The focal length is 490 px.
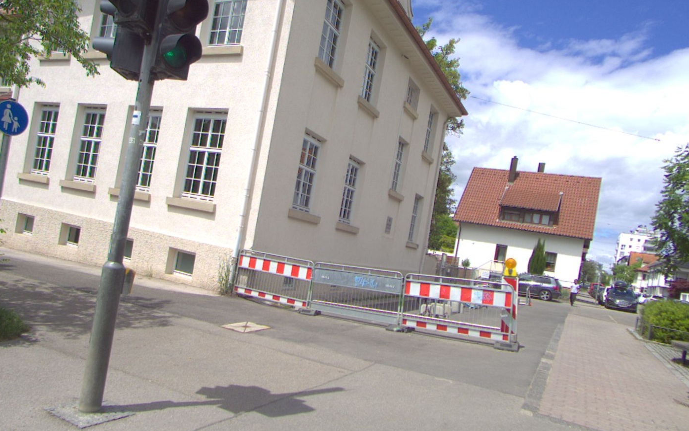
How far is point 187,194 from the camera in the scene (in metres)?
13.1

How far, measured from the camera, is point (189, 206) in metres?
12.6

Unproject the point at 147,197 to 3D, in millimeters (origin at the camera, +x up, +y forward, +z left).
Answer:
(470, 13228, 5494)

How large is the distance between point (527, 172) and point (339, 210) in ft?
106

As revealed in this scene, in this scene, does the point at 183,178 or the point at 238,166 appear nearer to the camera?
the point at 238,166

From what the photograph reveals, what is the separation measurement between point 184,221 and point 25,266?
3960 millimetres

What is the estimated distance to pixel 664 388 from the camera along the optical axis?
26.2 ft

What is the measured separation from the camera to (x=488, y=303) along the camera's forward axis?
9272 mm

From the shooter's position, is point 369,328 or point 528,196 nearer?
point 369,328

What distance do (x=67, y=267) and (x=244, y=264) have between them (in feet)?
17.1

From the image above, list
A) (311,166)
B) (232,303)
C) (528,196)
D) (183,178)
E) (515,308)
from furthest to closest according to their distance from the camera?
(528,196), (311,166), (183,178), (232,303), (515,308)

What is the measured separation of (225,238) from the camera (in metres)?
12.1

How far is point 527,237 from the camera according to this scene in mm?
38790

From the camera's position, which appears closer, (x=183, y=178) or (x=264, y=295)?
(x=264, y=295)

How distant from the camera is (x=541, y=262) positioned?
120 feet

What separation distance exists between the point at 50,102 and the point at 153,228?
21.9 ft

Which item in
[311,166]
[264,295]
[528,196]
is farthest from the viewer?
[528,196]

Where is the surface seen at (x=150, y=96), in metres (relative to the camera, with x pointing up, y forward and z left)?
(0.86, 3.61, 1.46)

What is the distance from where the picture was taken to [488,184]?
142 feet

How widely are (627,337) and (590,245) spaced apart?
31273 mm

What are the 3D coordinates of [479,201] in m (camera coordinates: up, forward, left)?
(1.11, 42.02, -11.27)

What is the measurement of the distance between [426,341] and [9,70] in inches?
318

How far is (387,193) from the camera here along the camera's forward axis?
19136 millimetres
